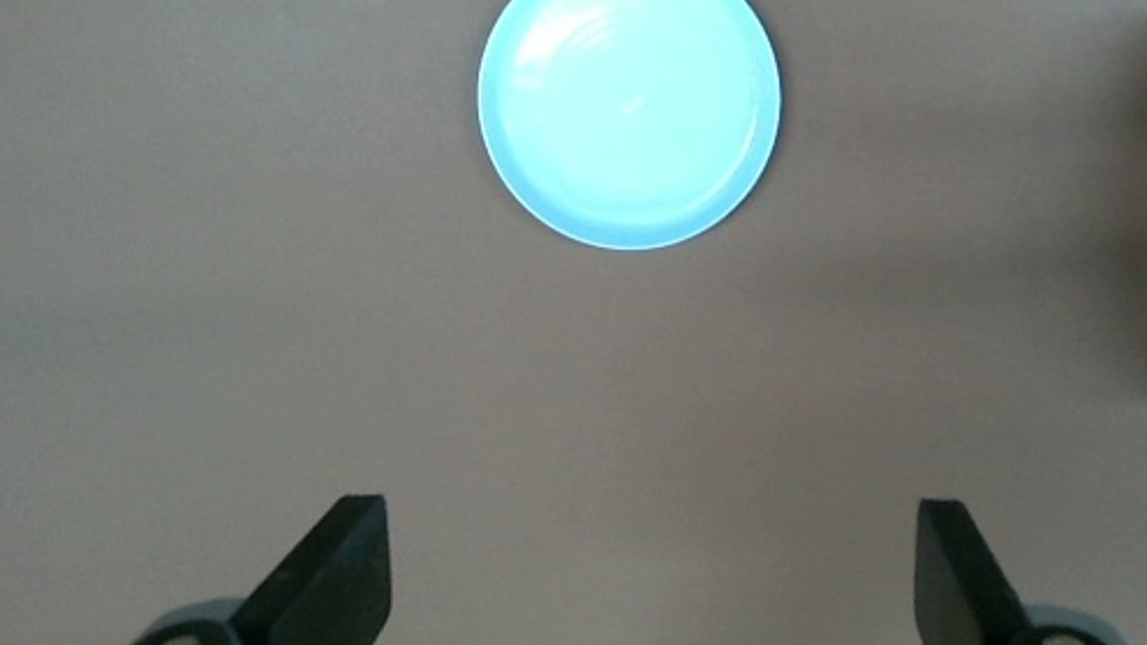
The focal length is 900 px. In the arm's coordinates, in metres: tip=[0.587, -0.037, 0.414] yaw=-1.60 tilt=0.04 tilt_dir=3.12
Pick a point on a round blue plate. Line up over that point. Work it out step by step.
Round blue plate: at (632, 98)
Going straight down, the gripper lands at: (692, 228)
Gap right in the image ~ -0.035 m
Gap up in the image ~ 0.082 m
Image right, in the arm's axes = (cos(yaw), sin(yaw)) = (cos(-1.60), sin(-1.60)) = (-0.029, -1.000)
Image up, in the arm's axes = (-sin(yaw), cos(yaw)) = (1.000, -0.029)
Move = gap right * image right + gap up * image up = -0.035 * (-0.029, -1.000) + 0.082 * (1.000, -0.029) = (0.083, 0.033) m
Target = tip + move = (0.587, -0.037) + (0.083, 0.033) = (0.670, -0.004) m
Length of the move = sqrt(0.083**2 + 0.033**2) = 0.089 m
Lined up already (within 0.02 m)? 0.089 >= 0.02, so no
